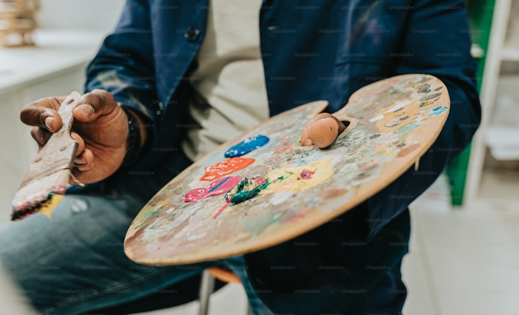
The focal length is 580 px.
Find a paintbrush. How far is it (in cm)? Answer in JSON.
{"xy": [48, 169], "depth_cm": 61.6}
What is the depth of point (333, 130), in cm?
67.8
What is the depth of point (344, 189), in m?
0.57
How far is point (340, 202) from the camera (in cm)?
55.6
